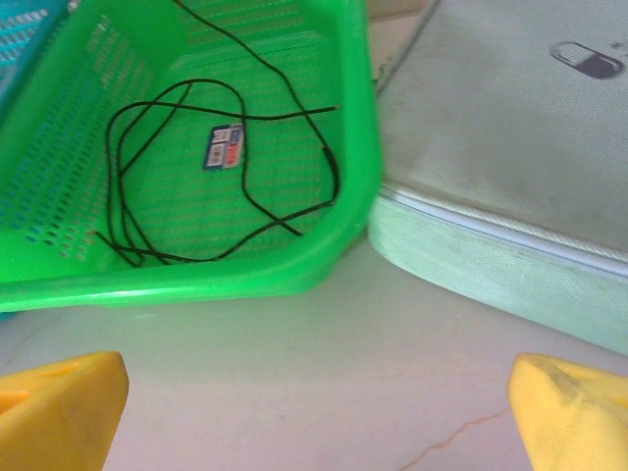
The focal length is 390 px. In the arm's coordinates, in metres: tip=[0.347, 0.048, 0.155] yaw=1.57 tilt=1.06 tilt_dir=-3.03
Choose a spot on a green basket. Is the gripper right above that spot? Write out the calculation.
Green basket: pixel (357, 147)
Spot straight below the gripper: (366, 437)
Error right in the picture ~ 0.012 m (measured in the arm's xy plane; from this camera angle, the point appears left of the landing spot)
Error up in the picture ~ 0.116 m
Picture right, in the arm's axes = (cos(yaw), sin(yaw)) = (cos(1.57), sin(1.57)) = (0.001, 1.000)
Picture up, in the arm's axes = (-sin(yaw), cos(yaw)) = (-1.000, 0.001)
Move = error right * picture right + error up * picture up = 0.012 * (0.001, 1.000) + 0.116 * (-1.000, 0.001) = (-0.116, 0.012) m
Target = tip + move = (0.347, 0.048) + (-0.116, 0.012) = (0.231, 0.060) m
Length of the move = sqrt((-0.116)**2 + 0.012**2) = 0.117 m
Lined up (within 0.02 m)? 0.117 >= 0.02, so no
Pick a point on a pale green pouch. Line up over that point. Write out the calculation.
Pale green pouch: pixel (509, 128)
Spot straight below the gripper: (366, 437)
Error right in the picture ~ 0.088 m
Error up in the picture ~ 0.128 m
Picture right, in the arm's axes = (cos(yaw), sin(yaw)) = (cos(1.57), sin(1.57)) = (0.001, 1.000)
Picture up, in the arm's axes = (-sin(yaw), cos(yaw)) = (-1.000, 0.001)
Move = error right * picture right + error up * picture up = 0.088 * (0.001, 1.000) + 0.128 * (-1.000, 0.001) = (-0.128, 0.088) m
Target = tip + move = (0.347, 0.048) + (-0.128, 0.088) = (0.219, 0.136) m
Length of the move = sqrt((-0.128)**2 + 0.088**2) = 0.155 m
Lined up before moving (within 0.02 m)? 0.155 >= 0.02, so no
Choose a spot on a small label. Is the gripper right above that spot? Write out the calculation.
Small label: pixel (226, 149)
Spot straight below the gripper: (366, 437)
Error right in the picture ~ -0.109 m
Error up in the picture ~ 0.231 m
Picture right, in the arm's axes = (cos(yaw), sin(yaw)) = (cos(1.57), sin(1.57)) = (0.001, 1.000)
Picture up, in the arm's axes = (-sin(yaw), cos(yaw)) = (-1.000, 0.001)
Move = error right * picture right + error up * picture up = -0.109 * (0.001, 1.000) + 0.231 * (-1.000, 0.001) = (-0.231, -0.109) m
Target = tip + move = (0.347, 0.048) + (-0.231, -0.109) = (0.116, -0.061) m
Length of the move = sqrt((-0.231)**2 + (-0.109)**2) = 0.255 m
Lined up (within 0.02 m)? 0.255 >= 0.02, so no
